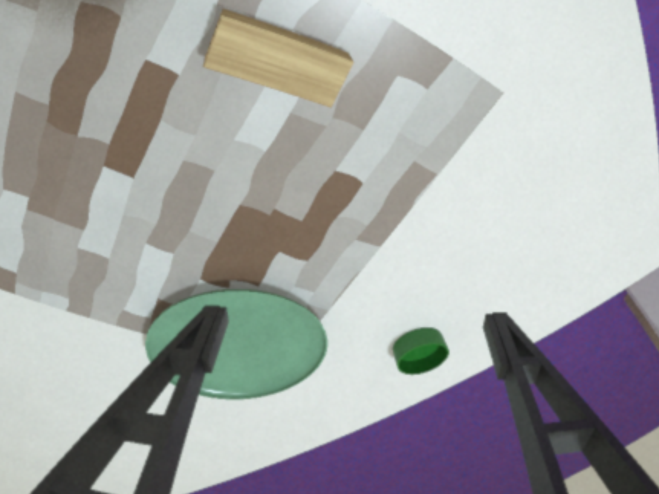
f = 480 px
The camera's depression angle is 47 deg.
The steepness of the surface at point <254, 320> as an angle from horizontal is 0 deg.
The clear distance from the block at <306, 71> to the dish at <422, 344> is 0.26 metres.
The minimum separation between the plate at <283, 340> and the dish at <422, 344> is 0.07 metres.
